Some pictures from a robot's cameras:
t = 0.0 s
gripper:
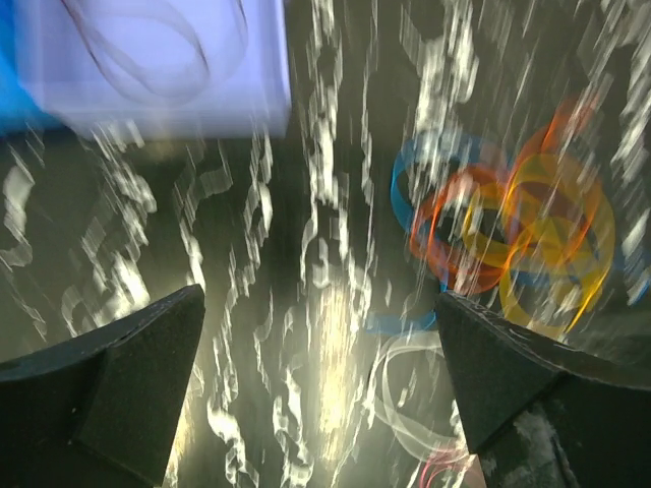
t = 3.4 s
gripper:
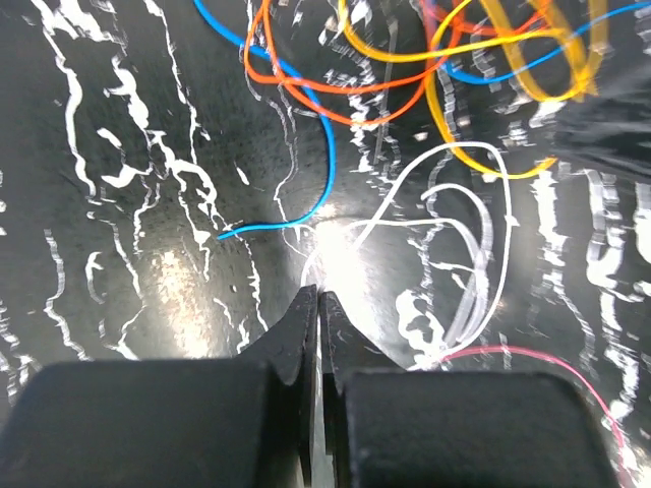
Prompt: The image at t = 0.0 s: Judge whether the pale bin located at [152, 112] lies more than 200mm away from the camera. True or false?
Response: true

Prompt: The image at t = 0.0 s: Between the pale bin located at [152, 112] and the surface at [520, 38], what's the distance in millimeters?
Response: 357mm

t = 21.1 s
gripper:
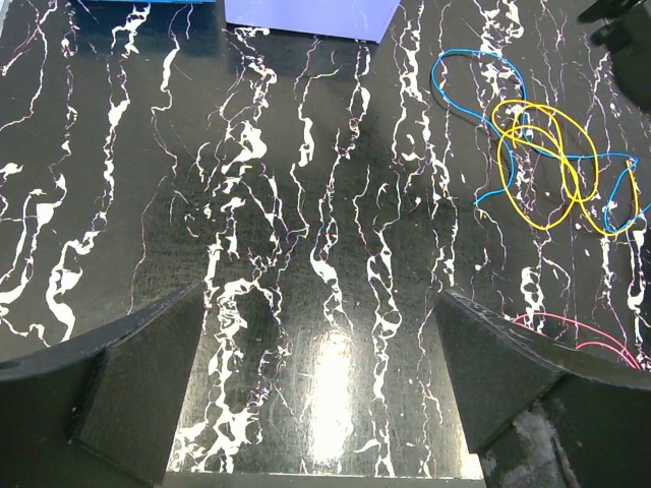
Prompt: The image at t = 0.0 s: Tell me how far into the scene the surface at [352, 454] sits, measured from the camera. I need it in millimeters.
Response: 352mm

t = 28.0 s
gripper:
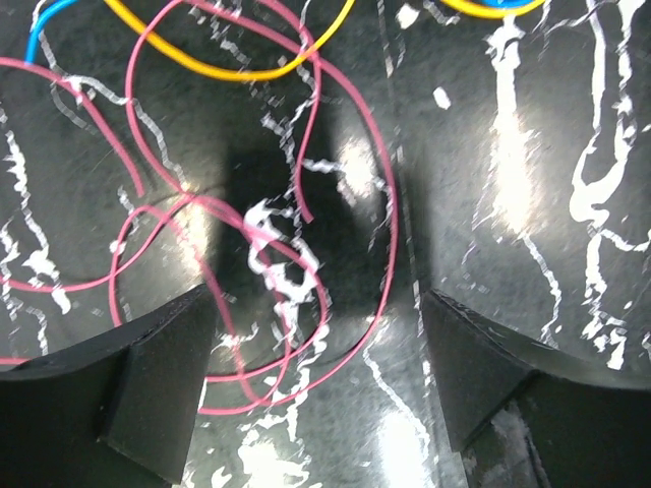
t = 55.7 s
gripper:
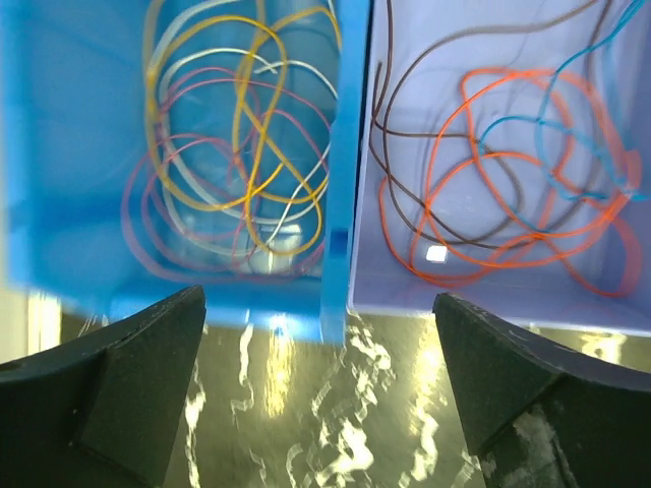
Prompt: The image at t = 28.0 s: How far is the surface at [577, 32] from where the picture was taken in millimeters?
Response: 142mm

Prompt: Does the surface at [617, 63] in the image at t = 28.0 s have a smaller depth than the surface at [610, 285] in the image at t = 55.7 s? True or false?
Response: true

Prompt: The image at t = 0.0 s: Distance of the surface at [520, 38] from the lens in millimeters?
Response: 394mm

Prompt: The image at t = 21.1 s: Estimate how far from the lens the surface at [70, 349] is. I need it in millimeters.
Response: 81mm

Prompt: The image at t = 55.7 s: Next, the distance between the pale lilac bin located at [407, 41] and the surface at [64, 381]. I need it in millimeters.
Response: 244mm

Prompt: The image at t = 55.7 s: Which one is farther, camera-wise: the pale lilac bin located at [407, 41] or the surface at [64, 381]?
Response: the pale lilac bin located at [407, 41]

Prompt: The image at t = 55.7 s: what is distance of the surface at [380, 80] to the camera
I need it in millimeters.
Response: 242mm

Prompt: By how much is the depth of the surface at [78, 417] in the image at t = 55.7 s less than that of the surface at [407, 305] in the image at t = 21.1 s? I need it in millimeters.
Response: 306mm

